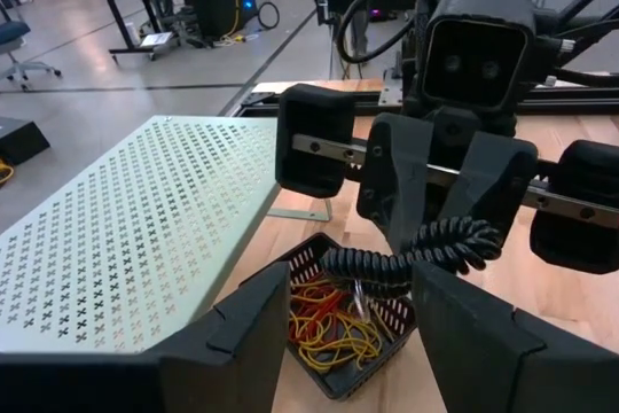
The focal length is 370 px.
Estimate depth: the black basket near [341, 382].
34.8 centimeters.
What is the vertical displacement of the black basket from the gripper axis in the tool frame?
Down 21.6 centimeters.
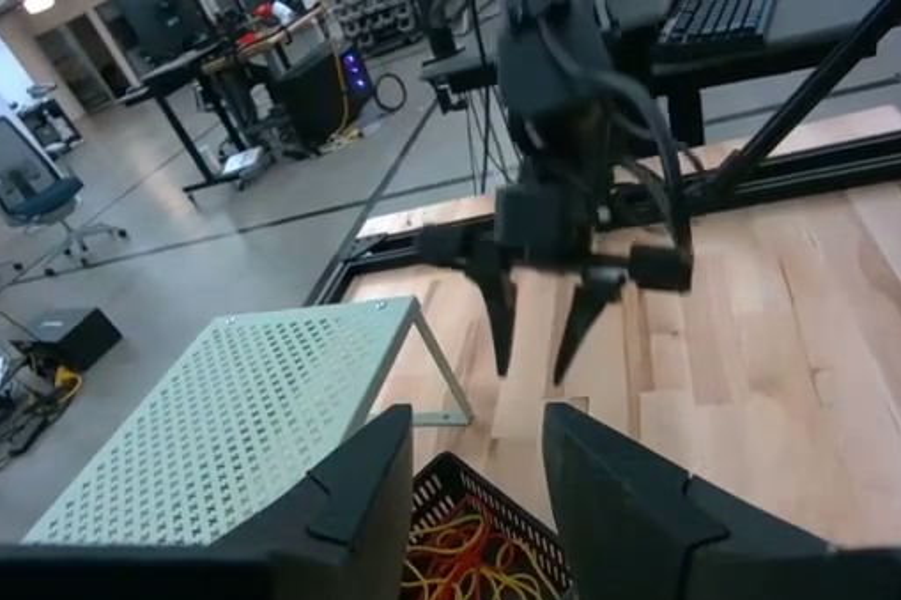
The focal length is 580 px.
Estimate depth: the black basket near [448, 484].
47.4 centimeters.
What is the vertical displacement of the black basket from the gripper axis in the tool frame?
Down 23.1 centimeters.
